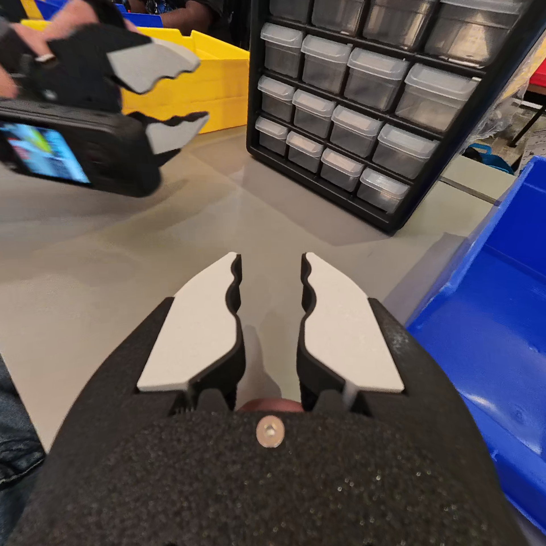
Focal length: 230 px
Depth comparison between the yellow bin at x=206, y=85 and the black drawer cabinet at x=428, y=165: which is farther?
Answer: yellow bin
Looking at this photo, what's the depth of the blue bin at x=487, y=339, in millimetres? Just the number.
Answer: 211
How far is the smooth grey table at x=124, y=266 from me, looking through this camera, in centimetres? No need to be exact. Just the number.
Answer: 21
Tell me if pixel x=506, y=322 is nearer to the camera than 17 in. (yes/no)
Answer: yes
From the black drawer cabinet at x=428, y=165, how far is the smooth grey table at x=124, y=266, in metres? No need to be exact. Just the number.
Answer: 0.31
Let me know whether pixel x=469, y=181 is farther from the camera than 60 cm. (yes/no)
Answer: no
